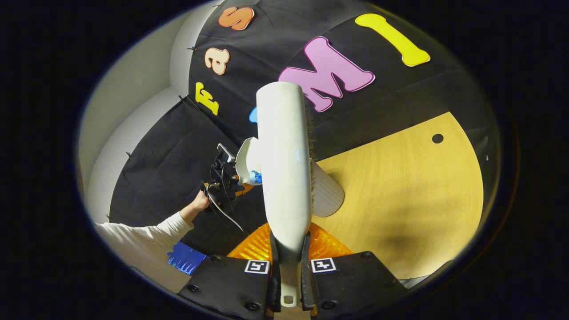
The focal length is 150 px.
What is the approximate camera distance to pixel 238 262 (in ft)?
0.214

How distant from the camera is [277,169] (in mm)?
90

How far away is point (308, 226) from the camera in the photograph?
0.099 meters

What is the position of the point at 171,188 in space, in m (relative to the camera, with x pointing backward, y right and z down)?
(-1.001, -0.950, 0.145)

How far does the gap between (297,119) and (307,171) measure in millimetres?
38

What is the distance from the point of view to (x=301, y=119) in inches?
3.49

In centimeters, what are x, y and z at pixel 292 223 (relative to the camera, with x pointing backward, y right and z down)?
(-9.5, 0.8, 3.8)

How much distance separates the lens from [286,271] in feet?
0.336

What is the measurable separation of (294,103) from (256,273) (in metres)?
0.116

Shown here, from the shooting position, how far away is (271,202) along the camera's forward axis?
0.095 metres

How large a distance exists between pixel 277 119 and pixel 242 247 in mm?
100

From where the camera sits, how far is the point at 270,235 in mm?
103

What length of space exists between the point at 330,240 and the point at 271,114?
0.353 ft

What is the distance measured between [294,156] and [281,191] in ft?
0.085

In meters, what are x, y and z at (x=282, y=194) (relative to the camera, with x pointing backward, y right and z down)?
(-0.092, 0.000, 0.014)

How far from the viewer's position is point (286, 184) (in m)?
0.090

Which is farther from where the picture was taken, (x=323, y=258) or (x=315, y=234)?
(x=315, y=234)

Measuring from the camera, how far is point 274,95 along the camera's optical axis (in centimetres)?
8.5

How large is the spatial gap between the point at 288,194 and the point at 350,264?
0.206ft
